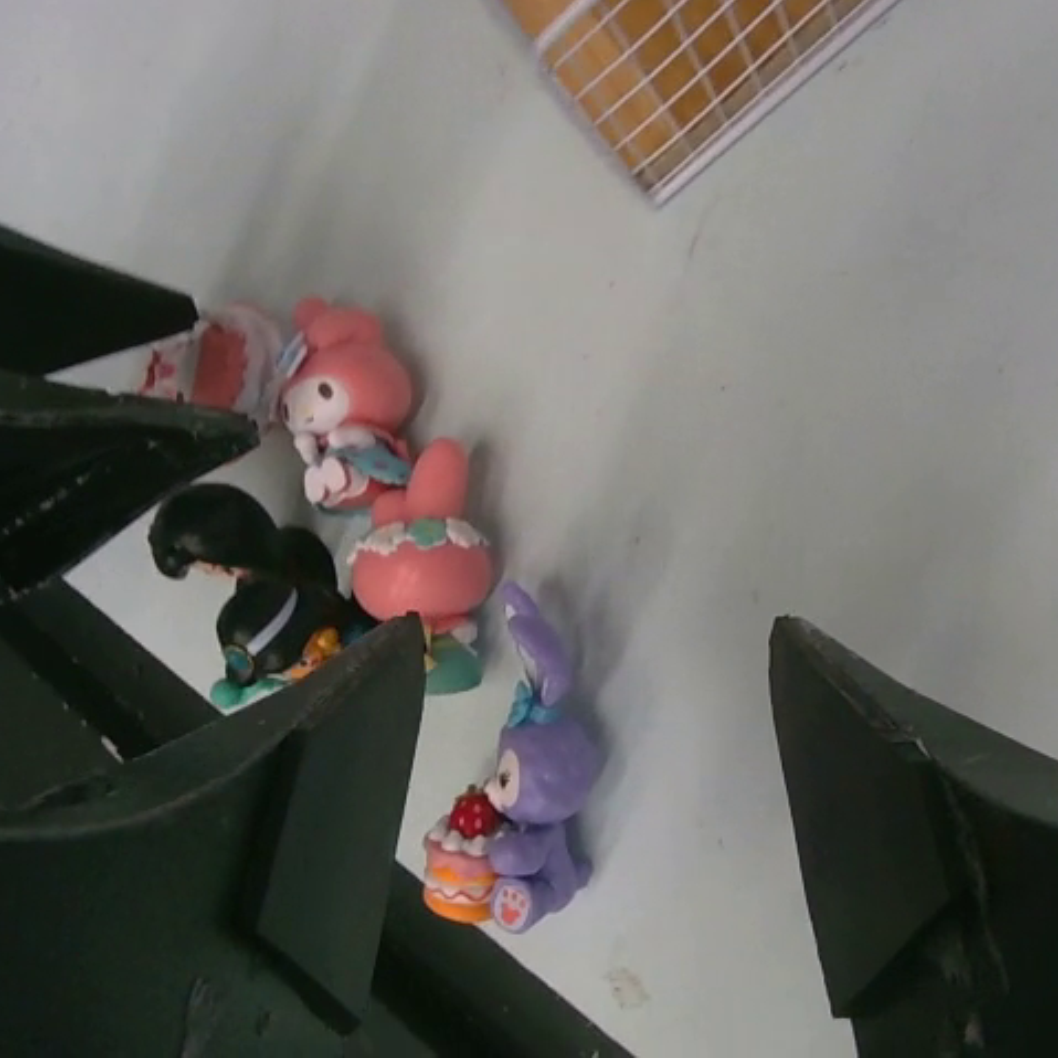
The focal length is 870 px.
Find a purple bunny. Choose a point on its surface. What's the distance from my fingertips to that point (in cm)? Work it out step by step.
Where the fingertips would meet: at (594, 632), depth ≈ 14.9 cm
Purple bunny: at (551, 760), depth ≈ 23.5 cm
Forward = object depth − fingertip depth = 23.5 − 14.9 = 8.6 cm
Right of the fingertips ≈ -1.3 cm
Down from the fingertips ≈ 4.5 cm
Total distance = √(forward² + right² + down²) = √(8.6² + (-1.3)² + 4.5²) = 9.8 cm
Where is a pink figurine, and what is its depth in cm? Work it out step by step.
Position in the image: (350, 396)
Edges: (342, 509), (348, 308)
Size in pixels = √((348 − 342)² + (509 − 308)²) = 201 px
Actual size ≈ 6.6 cm
Depth = focal length × actual size / size in pixels = 870 × 6.6 / 201 = 28.6 cm
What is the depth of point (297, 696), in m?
0.103
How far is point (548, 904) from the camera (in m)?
0.236
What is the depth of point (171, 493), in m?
0.258
